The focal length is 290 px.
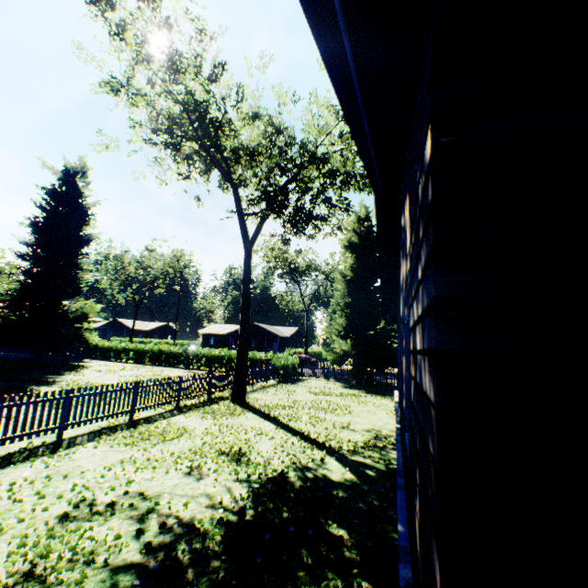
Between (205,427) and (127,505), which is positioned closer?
(127,505)

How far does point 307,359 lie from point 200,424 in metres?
29.9

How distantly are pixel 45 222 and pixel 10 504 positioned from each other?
29014 millimetres

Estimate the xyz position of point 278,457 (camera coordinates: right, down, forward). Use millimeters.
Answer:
(-410, 4439, 7957)

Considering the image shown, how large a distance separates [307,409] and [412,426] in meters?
12.5

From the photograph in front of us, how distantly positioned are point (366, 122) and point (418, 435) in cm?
274

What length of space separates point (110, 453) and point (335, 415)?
350 inches

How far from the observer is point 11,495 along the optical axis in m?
5.39

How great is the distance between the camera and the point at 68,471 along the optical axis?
21.5 ft

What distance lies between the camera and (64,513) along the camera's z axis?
4945mm

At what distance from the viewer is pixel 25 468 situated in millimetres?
6605

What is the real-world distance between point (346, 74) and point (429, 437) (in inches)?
84.4

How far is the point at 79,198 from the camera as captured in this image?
28.2 metres

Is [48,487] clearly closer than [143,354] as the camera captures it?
Yes

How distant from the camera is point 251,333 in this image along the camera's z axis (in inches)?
2219

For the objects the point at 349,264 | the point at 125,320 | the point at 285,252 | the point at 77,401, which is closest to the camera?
the point at 77,401

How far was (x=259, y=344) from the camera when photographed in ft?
200

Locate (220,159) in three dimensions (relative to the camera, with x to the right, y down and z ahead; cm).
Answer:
(-483, -889, 1942)

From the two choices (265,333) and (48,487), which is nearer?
(48,487)

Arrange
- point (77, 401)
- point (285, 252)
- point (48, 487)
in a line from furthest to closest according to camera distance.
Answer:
1. point (285, 252)
2. point (77, 401)
3. point (48, 487)

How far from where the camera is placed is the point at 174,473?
677 cm

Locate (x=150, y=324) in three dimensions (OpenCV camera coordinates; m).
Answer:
(-38.06, 8.15, 77.81)

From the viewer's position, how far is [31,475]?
248 inches
